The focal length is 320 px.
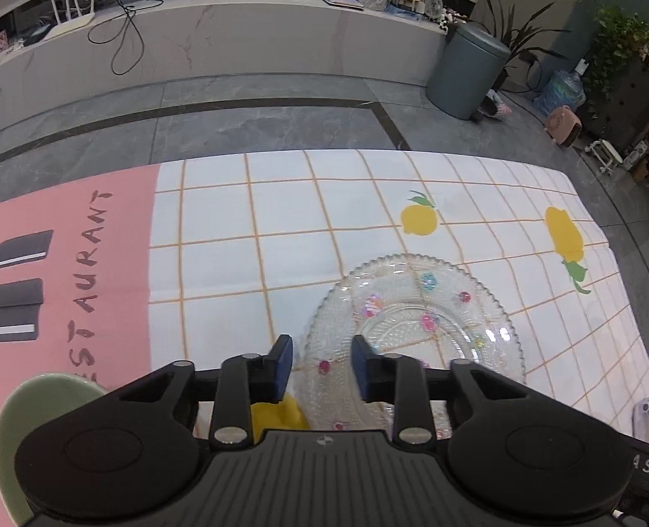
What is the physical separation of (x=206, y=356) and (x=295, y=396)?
52mm

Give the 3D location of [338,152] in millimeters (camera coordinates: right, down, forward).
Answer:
(12, -93, 251)

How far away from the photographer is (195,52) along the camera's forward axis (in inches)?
33.10

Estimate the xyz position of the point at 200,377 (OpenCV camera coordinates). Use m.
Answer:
(-0.039, 0.036, 0.088)

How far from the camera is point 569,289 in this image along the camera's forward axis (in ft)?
0.79

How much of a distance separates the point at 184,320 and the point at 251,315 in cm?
3.8

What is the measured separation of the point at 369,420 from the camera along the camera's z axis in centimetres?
15.2

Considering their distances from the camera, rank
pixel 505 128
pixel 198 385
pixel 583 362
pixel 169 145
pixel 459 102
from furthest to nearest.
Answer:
pixel 505 128 → pixel 459 102 → pixel 169 145 → pixel 583 362 → pixel 198 385

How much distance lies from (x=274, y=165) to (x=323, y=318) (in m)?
0.12

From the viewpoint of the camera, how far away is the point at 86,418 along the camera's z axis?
0.05 metres

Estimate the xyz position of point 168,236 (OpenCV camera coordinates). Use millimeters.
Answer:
(-99, -17, 181)

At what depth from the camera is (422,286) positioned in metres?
0.20

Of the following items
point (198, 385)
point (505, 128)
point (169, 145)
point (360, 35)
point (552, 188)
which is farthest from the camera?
point (505, 128)

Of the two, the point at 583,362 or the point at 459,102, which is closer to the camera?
the point at 583,362

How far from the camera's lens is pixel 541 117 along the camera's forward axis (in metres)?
1.51

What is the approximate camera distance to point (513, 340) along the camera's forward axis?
7.76 inches

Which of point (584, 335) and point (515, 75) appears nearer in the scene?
point (584, 335)

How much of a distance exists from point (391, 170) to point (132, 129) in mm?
871

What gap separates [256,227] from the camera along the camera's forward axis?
0.648ft

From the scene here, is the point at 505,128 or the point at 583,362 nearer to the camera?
the point at 583,362

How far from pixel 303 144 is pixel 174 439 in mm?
868

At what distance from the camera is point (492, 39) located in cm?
86.1

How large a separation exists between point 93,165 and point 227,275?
81.1 centimetres
